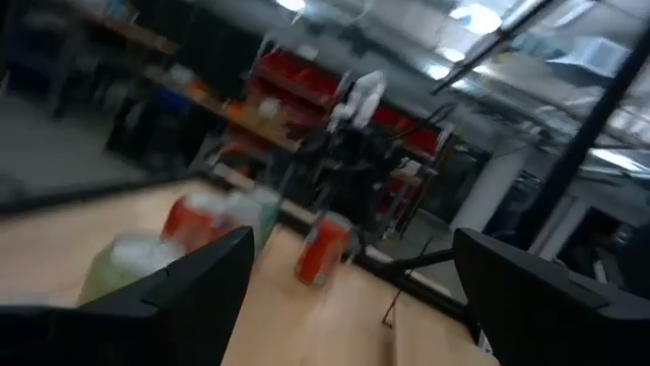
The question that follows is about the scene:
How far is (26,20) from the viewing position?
9.754 ft

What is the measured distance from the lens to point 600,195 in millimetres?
4521

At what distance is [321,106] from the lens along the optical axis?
3601 millimetres

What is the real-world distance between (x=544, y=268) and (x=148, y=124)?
3.221 meters

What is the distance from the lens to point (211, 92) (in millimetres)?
3085

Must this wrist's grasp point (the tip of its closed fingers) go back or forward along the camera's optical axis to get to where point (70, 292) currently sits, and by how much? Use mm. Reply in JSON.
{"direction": "forward", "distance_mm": 225}

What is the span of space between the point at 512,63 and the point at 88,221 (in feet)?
14.677

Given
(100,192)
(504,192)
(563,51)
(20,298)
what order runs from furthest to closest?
(504,192) > (563,51) > (100,192) > (20,298)

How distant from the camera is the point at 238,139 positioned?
3141 mm

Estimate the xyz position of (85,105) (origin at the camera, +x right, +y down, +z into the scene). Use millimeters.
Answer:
(-2632, -880, 3544)

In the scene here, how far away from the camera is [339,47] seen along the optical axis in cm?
435.7

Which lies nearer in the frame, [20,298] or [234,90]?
[20,298]

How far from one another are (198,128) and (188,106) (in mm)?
250

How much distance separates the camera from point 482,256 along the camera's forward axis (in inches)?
3.53

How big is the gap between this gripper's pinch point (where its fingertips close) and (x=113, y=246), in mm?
221

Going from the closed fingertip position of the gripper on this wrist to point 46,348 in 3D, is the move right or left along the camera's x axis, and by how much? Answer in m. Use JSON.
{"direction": "left", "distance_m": 0.041}

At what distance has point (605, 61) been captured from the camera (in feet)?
10.450

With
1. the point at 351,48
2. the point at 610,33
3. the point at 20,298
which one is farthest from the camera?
the point at 351,48

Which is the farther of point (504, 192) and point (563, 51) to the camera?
point (504, 192)

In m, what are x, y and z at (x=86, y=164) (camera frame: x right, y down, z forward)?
(-1.831, -0.166, 2.478)

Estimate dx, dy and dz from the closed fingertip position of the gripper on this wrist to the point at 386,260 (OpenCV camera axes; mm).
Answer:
(142, 173, 736)

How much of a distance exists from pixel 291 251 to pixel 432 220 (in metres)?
4.636

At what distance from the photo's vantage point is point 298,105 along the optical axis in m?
3.675

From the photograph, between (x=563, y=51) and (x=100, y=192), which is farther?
(x=563, y=51)

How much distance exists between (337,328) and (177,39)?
3.899 m

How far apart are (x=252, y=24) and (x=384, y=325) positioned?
161.50 inches

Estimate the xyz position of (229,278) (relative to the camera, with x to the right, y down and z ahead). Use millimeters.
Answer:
(-25, 24, 85)
